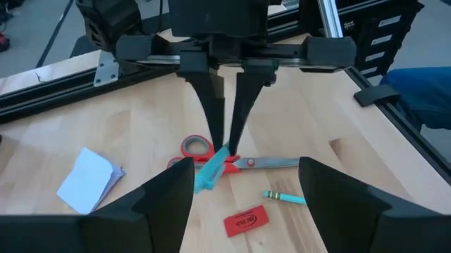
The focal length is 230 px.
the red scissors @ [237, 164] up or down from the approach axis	down
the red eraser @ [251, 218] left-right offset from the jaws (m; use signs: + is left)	-0.017
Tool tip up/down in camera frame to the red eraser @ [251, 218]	down
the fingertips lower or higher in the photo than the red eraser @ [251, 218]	higher
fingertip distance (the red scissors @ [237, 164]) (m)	0.194
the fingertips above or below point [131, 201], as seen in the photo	above
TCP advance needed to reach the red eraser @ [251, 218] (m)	0.110
